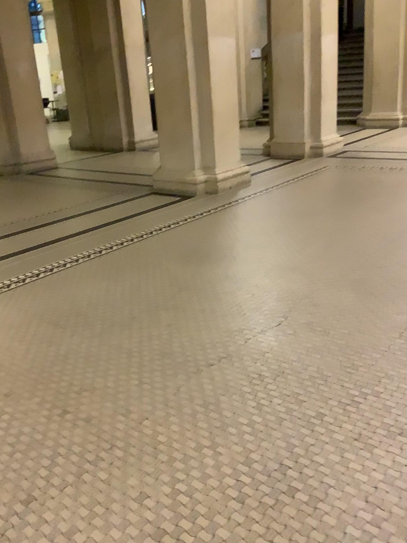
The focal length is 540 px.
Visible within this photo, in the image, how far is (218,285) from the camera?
11.9 ft

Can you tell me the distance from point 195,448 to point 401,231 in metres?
3.04

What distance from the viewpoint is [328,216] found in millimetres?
5007

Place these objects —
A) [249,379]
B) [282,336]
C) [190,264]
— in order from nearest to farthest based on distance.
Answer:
[249,379] < [282,336] < [190,264]

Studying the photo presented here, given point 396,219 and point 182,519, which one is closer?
point 182,519

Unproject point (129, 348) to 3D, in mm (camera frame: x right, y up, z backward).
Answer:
(-393, -411, -2887)

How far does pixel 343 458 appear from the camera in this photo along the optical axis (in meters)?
1.98

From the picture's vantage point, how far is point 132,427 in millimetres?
2231

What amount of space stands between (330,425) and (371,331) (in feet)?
2.81

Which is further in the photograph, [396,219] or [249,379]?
[396,219]

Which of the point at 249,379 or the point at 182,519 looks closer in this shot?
the point at 182,519

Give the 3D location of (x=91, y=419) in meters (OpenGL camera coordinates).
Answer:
(-0.47, -0.62, -2.29)

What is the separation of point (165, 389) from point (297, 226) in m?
2.68

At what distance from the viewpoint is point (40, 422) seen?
2.29 m

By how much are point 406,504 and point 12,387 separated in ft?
5.79

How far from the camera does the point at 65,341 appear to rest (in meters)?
3.01

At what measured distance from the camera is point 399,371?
8.16 feet

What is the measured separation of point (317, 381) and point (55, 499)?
1.21m

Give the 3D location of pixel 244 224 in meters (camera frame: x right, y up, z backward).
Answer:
(0.37, 0.44, -4.97)

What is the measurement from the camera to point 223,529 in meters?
1.71

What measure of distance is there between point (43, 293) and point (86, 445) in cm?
180

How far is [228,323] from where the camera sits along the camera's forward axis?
122 inches

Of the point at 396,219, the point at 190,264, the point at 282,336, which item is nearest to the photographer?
the point at 282,336
